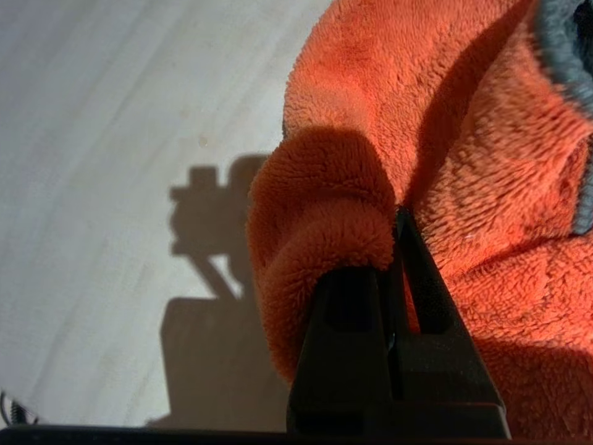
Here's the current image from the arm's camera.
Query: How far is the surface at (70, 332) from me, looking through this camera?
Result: 16.5 cm
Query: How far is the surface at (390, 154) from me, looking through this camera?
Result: 13.9 cm
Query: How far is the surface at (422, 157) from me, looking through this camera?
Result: 13.8 cm
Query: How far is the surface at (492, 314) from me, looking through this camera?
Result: 12.3 cm
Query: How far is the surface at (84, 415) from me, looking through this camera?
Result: 16.8 cm
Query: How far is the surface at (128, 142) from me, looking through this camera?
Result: 15.4 cm
